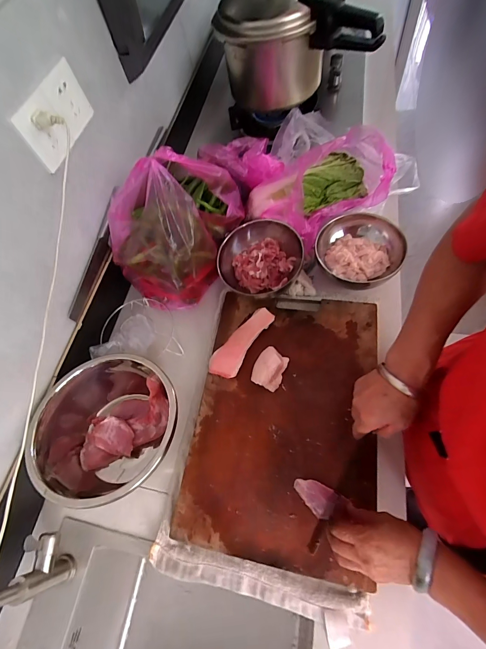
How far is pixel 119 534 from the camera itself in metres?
0.502

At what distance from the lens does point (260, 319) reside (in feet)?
1.912

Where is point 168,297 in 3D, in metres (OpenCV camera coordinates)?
(-0.155, -0.056, 0.633)

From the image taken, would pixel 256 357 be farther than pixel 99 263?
No

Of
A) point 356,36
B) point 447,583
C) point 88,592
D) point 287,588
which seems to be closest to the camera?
point 447,583

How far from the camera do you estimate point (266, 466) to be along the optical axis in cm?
48.9

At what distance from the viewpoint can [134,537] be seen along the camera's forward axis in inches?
19.57

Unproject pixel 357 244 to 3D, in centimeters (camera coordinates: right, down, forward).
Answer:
(23.6, -16.4, 62.8)

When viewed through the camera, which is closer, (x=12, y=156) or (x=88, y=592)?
(x=12, y=156)

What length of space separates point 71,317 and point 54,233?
0.492 ft

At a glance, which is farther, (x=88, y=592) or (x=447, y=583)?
(x=88, y=592)

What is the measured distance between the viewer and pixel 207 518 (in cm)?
47.0

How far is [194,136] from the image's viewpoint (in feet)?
3.086

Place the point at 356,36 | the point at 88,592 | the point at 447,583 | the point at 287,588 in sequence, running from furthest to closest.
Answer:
the point at 356,36, the point at 88,592, the point at 287,588, the point at 447,583

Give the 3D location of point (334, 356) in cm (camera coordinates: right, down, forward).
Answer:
(16.6, 5.8, 55.5)

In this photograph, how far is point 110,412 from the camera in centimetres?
57.2

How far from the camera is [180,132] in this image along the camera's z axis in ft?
3.610

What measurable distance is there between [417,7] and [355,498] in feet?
6.089

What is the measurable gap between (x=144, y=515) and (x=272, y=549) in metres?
0.217

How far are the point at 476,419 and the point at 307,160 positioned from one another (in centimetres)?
47.3

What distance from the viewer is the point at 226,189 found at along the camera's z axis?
610mm

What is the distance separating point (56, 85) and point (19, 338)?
41.7 cm

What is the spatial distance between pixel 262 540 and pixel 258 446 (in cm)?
12.8
